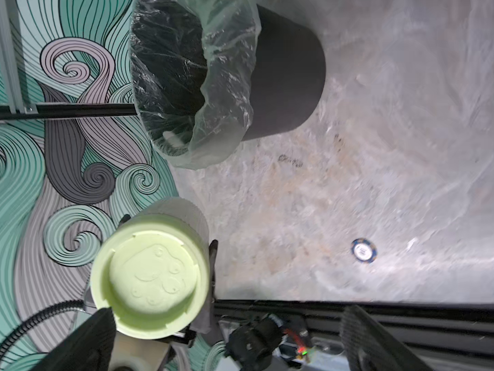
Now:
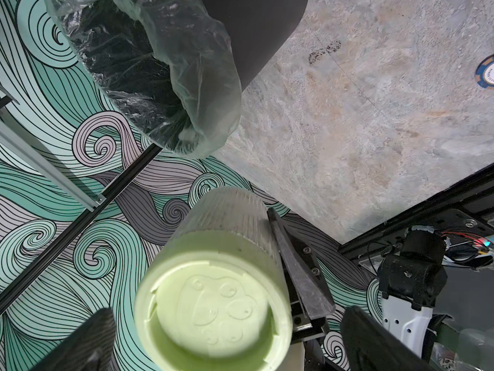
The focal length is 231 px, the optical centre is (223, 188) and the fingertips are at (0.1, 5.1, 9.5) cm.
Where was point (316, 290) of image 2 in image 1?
[206, 311]
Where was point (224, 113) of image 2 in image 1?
[215, 153]
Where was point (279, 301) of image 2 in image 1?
[203, 294]
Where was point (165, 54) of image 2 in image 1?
[208, 95]
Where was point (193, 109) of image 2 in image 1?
[198, 137]
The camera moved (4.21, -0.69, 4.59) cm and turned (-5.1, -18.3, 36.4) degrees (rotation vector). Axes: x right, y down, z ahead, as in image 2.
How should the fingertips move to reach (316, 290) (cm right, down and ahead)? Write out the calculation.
In image 1: (206, 311)
Lens distortion: small, but non-square pixels can throw off triangulation
Depth by eye: about 16.9 cm
Right of the camera: about 6.8 cm
Down from the camera: about 7.0 cm
Offset = (right, down, depth) - fingertips = (6.8, 7.0, 16.9) - (0.1, 5.1, 9.5) = (6.7, 1.9, 7.4) cm
Is that point where the fingertips would close? no
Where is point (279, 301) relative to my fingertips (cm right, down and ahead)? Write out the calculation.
In image 1: (203, 294)
Lens distortion: small, but non-square pixels can throw off triangulation
Depth by eye: about 10.6 cm
Right of the camera: about 2.6 cm
Down from the camera: about 4.8 cm
Offset = (right, down, depth) - fingertips = (2.6, 4.8, 10.6) - (0.1, 5.1, 9.5) = (2.5, -0.3, 1.1) cm
Is that point where the fingertips would close? maybe
